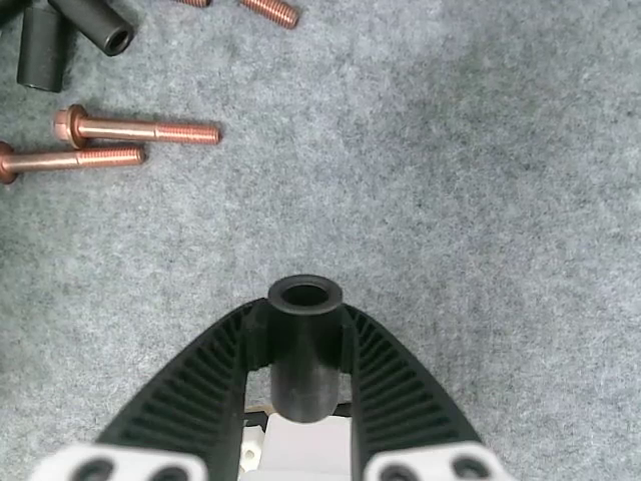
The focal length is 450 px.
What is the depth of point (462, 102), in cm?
22.6
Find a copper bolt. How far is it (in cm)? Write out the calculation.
Pixel: (74, 125)
Edge pixels: (54, 127), (214, 127)
Span in pixels = 214 - 54 = 160 px
Actual span ≈ 7.3 cm
Distance = focal length * actual span / span in pixels = 450 * 7.3 / 160 = 20.5 cm
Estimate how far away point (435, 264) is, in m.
0.240
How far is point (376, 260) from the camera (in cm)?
23.9
